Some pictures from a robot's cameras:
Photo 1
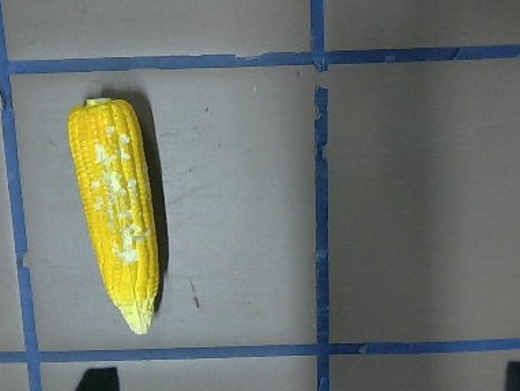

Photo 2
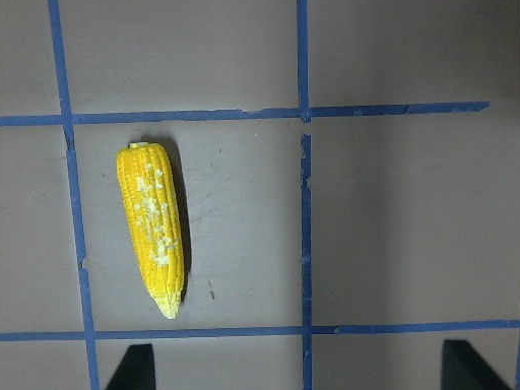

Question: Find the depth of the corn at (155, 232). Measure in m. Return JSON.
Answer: {"answer_m": 0.461}

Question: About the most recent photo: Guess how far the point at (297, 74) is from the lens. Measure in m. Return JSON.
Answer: {"answer_m": 0.460}

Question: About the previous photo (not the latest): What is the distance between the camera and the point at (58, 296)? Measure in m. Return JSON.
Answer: {"answer_m": 0.522}

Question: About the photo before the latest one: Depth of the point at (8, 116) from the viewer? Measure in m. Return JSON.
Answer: {"answer_m": 0.482}

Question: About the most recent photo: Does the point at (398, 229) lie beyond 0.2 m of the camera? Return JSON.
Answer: {"answer": true}

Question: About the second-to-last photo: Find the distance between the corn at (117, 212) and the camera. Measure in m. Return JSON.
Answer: {"answer_m": 0.463}

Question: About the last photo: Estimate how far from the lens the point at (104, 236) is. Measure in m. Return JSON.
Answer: {"answer_m": 0.502}

